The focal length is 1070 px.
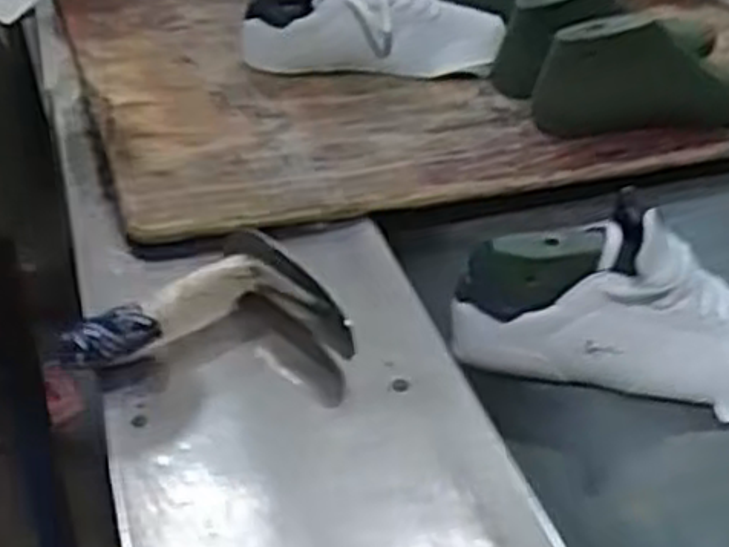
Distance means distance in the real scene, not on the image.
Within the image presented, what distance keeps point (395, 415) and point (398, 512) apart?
3.15 inches

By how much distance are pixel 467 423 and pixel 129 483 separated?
21.5 cm

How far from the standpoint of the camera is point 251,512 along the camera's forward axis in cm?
64.4

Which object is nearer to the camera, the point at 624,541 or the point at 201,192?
the point at 624,541

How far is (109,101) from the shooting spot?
40.26 inches

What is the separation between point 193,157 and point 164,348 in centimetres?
23.5

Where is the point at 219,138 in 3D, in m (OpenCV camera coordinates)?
(-0.130, -0.121, 0.961)

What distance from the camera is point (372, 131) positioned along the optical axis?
38.70 inches

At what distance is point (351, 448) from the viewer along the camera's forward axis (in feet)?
2.21

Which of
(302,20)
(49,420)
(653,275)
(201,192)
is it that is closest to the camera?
(653,275)

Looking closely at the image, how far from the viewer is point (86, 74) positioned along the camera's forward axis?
1.08m

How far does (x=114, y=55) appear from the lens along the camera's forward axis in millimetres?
1103

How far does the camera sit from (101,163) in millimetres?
946

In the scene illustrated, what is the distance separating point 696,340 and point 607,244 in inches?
3.67

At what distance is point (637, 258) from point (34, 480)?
3.863 feet

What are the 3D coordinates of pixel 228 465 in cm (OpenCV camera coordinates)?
(-8.5, 12.0, 66.9)

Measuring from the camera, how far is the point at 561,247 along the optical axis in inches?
29.44

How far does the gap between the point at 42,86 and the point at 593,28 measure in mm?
563

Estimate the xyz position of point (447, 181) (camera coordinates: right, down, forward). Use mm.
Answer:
(72, -80, 922)

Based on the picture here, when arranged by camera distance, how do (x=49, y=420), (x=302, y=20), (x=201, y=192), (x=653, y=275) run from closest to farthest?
1. (x=653, y=275)
2. (x=201, y=192)
3. (x=302, y=20)
4. (x=49, y=420)

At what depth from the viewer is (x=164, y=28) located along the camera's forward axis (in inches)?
45.64

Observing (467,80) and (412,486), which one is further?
(467,80)

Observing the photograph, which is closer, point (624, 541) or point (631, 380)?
point (624, 541)
